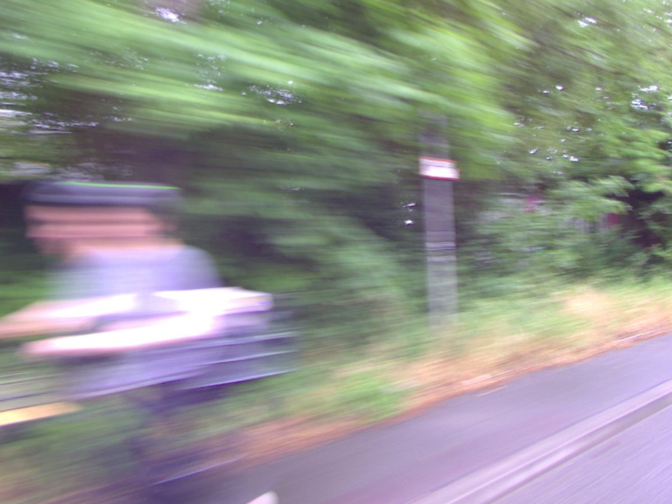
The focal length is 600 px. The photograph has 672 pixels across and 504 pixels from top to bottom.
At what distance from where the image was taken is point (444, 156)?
6.51 meters

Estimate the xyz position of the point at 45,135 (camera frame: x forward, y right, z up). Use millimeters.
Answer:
(4880, -2515, 974)

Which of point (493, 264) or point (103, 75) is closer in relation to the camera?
point (103, 75)

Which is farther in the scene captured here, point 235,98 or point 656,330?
point 656,330

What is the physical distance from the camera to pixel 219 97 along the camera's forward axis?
338 cm

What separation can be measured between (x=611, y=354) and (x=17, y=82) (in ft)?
24.0

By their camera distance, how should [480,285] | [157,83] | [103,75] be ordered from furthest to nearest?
[480,285] → [157,83] → [103,75]

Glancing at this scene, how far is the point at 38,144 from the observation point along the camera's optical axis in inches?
170

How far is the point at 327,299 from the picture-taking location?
5520mm

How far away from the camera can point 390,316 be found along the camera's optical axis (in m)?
6.69

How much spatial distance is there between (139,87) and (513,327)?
5.58 m

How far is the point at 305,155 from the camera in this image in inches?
193

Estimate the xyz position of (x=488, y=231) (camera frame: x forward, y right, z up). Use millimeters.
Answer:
(9315, 2248, 292)

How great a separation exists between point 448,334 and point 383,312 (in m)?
0.82

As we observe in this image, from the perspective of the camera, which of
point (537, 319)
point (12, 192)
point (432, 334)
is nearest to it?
point (12, 192)

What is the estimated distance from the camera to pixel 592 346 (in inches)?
322

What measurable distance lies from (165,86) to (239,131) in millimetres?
1696

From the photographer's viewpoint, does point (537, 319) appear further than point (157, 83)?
Yes

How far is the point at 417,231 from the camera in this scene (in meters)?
8.84

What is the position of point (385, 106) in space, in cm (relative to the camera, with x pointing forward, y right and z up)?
(483, 38, 112)

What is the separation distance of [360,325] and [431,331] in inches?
38.0

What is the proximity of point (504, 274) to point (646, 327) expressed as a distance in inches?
91.7

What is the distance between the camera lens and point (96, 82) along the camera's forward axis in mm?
3018
